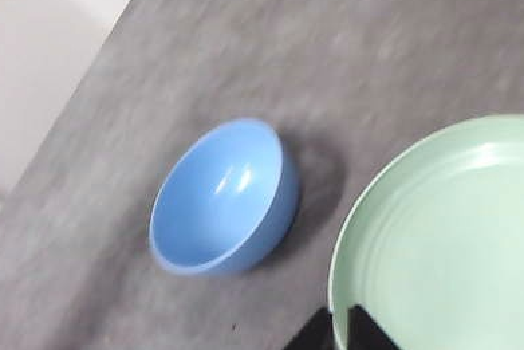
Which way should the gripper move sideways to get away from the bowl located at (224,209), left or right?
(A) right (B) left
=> (A) right
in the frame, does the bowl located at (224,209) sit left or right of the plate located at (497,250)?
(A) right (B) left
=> (B) left
